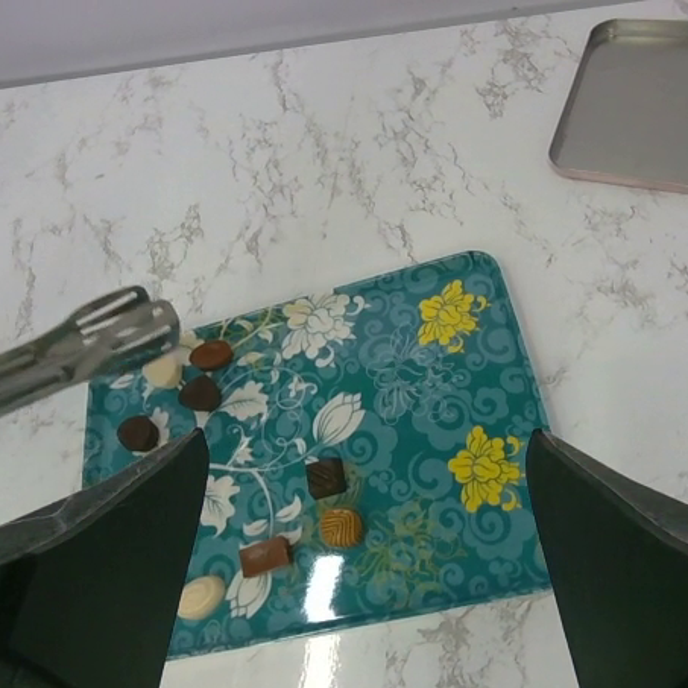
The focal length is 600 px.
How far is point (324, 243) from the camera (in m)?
0.55
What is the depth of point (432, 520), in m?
0.42
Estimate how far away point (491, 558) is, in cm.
39.8
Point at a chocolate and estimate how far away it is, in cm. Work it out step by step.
Position in the image: (268, 555)
Endpoints: (240, 564), (290, 548)
Size in pixels = sqrt((290 - 240)^2 + (564 - 548)^2) = 52 px
Actual size: about 3.9 cm
Distance = focal length * actual size / size in pixels = 600 * 3.9 / 52 = 45.0 cm
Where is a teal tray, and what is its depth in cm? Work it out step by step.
Position in the image: (395, 372)
Endpoints: (277, 305), (359, 622)
Size in pixels = sqrt((359 - 277)^2 + (622 - 305)^2) = 327 px
Actual size: about 26.7 cm
Distance = focal length * actual size / size in pixels = 600 * 26.7 / 327 = 49.0 cm
